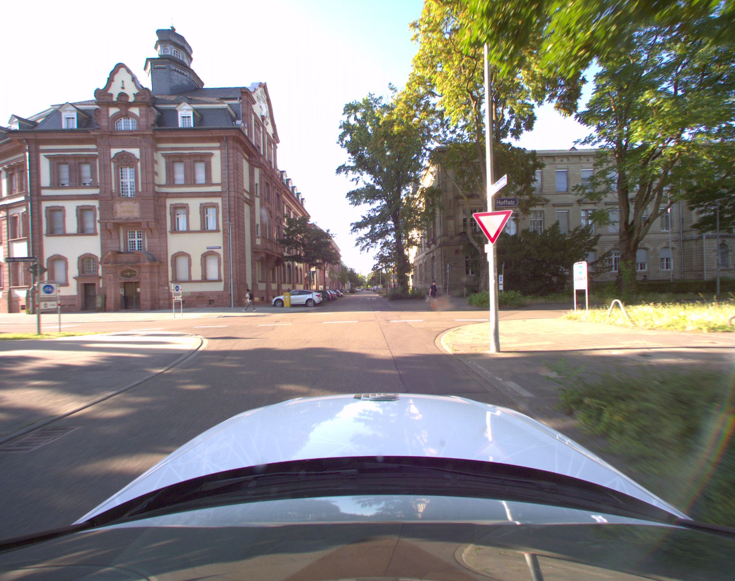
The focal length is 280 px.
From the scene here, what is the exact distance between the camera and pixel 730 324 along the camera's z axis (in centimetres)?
744

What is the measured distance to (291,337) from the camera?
8.89 m

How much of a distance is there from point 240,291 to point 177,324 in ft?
33.9

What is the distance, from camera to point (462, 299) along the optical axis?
83.7 ft

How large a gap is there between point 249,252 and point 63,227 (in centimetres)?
1534

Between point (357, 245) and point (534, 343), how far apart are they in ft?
80.1

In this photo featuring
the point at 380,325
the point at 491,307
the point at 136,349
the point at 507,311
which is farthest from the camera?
the point at 491,307

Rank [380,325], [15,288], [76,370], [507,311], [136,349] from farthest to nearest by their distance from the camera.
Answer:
1. [15,288]
2. [507,311]
3. [380,325]
4. [136,349]
5. [76,370]

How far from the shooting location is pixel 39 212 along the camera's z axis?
23.8 meters

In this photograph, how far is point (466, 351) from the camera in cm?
647

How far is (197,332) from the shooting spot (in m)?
10.8

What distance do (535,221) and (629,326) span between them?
97.6 feet

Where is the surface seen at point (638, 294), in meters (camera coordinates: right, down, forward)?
(19.26, 0.40, 19.92)

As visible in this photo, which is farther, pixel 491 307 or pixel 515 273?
pixel 515 273

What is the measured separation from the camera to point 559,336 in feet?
25.2

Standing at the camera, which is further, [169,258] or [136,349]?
[169,258]

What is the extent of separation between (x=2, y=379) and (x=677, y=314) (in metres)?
16.4

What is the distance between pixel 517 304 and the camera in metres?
18.4

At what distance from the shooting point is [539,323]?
10734 millimetres

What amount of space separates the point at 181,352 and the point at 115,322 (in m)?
13.5

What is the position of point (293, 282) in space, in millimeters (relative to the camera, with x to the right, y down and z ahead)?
(-12014, -953, 41605)

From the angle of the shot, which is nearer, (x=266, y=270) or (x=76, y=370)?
(x=76, y=370)

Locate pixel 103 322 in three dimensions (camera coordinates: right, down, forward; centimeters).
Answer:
(-1651, 205, 1687)
